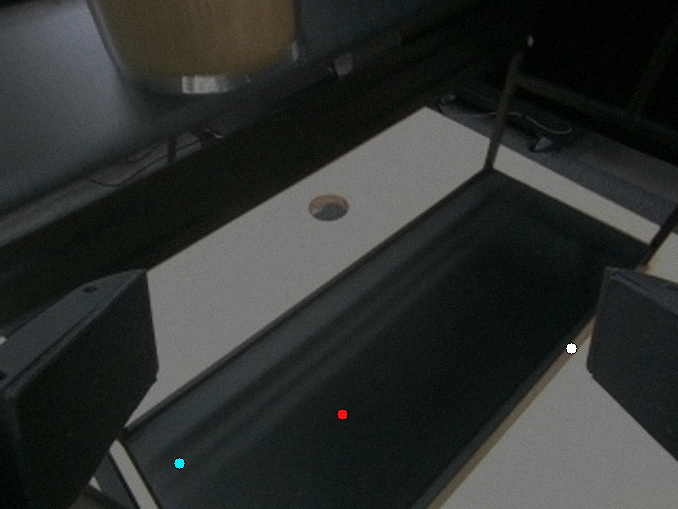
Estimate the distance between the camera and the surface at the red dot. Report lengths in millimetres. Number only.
374
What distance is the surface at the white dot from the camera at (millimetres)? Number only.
406
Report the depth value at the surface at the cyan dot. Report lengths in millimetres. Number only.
353
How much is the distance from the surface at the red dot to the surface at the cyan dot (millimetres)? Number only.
133
